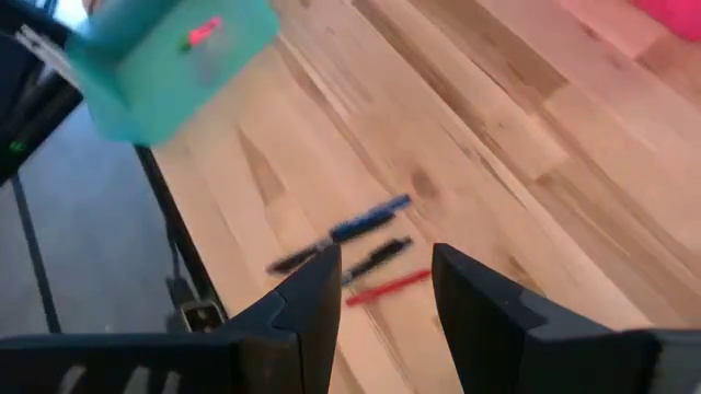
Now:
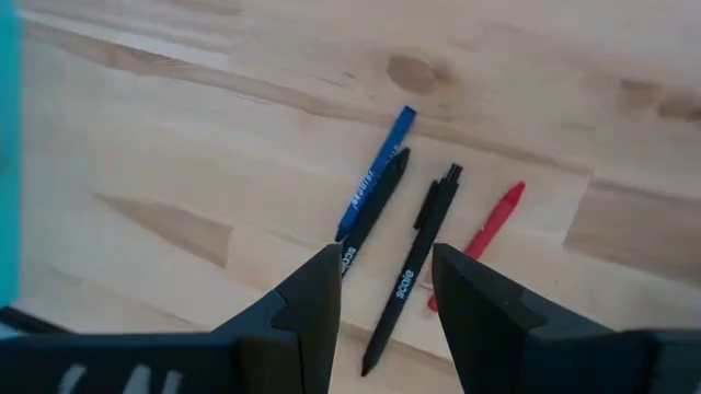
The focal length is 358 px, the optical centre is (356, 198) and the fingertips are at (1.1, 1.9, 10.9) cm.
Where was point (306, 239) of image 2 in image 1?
[317, 224]
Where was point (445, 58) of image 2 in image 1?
[441, 187]
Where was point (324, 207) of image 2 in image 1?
[335, 213]
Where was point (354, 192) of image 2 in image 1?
[353, 215]
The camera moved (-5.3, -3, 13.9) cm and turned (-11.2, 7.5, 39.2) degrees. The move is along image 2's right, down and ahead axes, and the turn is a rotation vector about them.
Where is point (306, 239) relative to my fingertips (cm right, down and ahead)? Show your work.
Same point in image 1: (317, 224)
Lens distortion: small
With the camera's turn undone = (317, 224) rotated by (11.2, -7.5, -39.2) degrees = (275, 194)
Parallax in y = 194 - 239 = -45 px
Pixels from centre = 194 - 198 = -4 px
Depth = (focal length * move down - pixels from centre * move ahead) / parallax = (358 * (-3) - (-4) * 13.9) / (-45) = (-1074 - (-55.6)) / (-45) = -1018.4 / (-45) = 22.6 cm
Right of the camera = (x - centre x) * depth / focal length = (306 - 356) * 22.6 / 358 = -3.2 cm
Down from the camera = (y - centre y) * depth / focal length = (239 - 198) * 22.6 / 358 = 2.6 cm
Offset = (right, down, depth) - fingertips = (-3.2, 2.6, 22.6) - (1.1, 1.9, 10.9) = (-4.3, 0.7, 11.7) cm
If I closed now, would that point be between the fingertips? no
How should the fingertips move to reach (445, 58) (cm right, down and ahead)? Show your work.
Same point in image 1: (441, 187)
Lens distortion: small
With the camera's turn undone = (441, 187) rotated by (11.2, -7.5, -39.2) degrees = (349, 84)
Parallax in x = 349 - 445 = -96 px
Pixels from centre = 349 - 356 = -7 px
Depth = (focal length * move right - pixels from centre * move ahead) / parallax = (358 * (-5.3) - (-7) * 13.9) / (-96) = (-1897.4 - (-97.3)) / (-96) = -1800.1 / (-96) = 18.8 cm
Right of the camera = (x - centre x) * depth / focal length = (445 - 356) * 18.8 / 358 = 4.7 cm
Down from the camera = (y - centre y) * depth / focal length = (58 - 198) * 18.8 / 358 = -7.4 cm
Offset = (right, down, depth) - fingertips = (4.7, -7.4, 18.8) - (1.1, 1.9, 10.9) = (3.6, -9.3, 7.9) cm
If I closed now, would that point be between the fingertips? no
